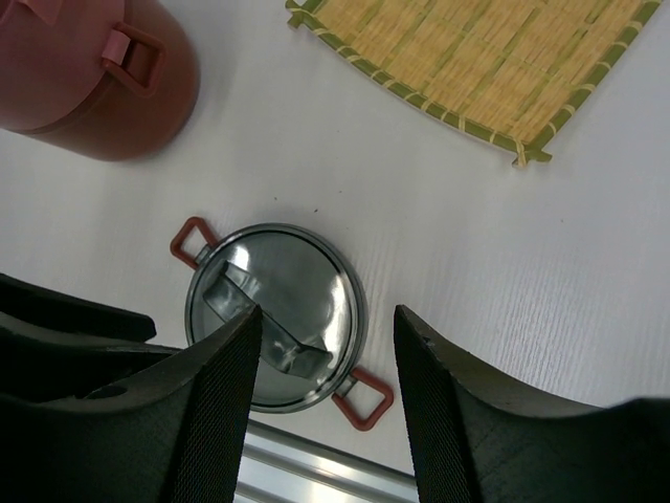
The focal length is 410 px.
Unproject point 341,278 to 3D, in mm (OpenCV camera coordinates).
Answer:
(5, 17, 298)

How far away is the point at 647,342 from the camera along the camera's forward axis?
0.26 meters

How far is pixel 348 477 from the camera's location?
30.0cm

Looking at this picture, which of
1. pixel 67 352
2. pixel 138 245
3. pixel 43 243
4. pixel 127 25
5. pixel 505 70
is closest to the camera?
pixel 67 352

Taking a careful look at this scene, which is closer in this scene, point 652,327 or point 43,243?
point 652,327

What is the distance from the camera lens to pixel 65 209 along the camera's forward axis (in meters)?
0.38

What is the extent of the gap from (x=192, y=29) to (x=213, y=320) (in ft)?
0.84

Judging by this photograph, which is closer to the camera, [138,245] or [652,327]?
[652,327]

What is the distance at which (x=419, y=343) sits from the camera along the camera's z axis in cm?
10.6

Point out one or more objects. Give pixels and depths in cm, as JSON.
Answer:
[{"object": "yellow woven mat", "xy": [482, 63], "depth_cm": 29.2}, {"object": "dark-red lunch box", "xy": [95, 73], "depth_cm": 25.0}]

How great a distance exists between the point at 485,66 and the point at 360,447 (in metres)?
0.29

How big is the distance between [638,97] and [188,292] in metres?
0.35

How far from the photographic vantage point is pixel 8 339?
5.18 inches

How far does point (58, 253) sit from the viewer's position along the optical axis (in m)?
0.38

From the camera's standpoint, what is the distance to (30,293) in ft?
0.61

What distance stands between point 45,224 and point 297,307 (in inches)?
10.52

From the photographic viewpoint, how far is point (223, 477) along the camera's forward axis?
3.81 inches

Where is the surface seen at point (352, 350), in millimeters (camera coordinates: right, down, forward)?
(12, 68, 291)
